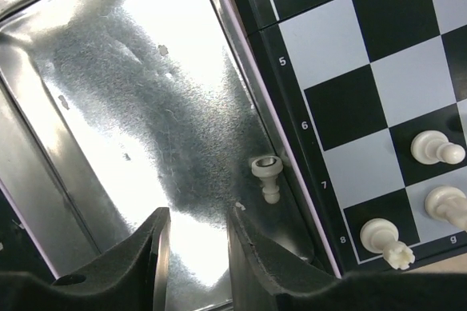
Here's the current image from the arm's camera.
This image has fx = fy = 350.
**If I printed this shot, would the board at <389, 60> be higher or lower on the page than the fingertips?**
Higher.

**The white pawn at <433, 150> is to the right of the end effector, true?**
Yes.

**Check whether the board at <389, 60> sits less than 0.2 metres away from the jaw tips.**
Yes.

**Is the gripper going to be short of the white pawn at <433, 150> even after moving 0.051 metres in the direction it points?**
No.

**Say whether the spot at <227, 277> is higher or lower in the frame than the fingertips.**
Lower.

